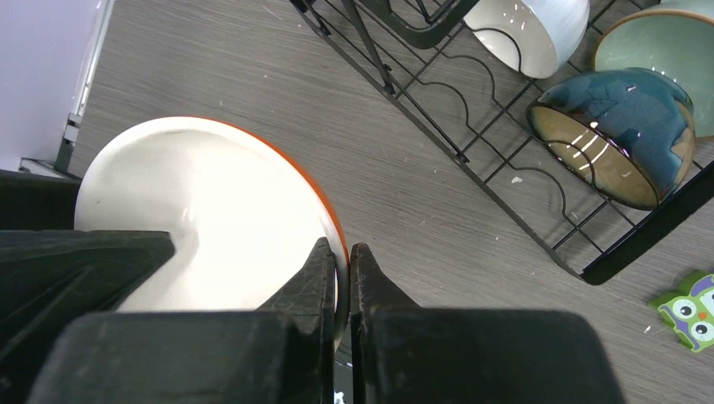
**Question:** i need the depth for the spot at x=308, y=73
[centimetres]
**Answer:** Close to 43.5 cm.

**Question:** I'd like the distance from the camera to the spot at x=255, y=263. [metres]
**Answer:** I'd estimate 0.165 m.

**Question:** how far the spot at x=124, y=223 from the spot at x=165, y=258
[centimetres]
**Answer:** Best guess: 2.3 cm.

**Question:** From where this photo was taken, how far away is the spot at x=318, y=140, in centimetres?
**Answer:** It's roughly 43.2 cm from the lens.

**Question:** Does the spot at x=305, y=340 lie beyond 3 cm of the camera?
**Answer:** yes

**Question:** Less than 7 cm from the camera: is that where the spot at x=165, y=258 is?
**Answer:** no

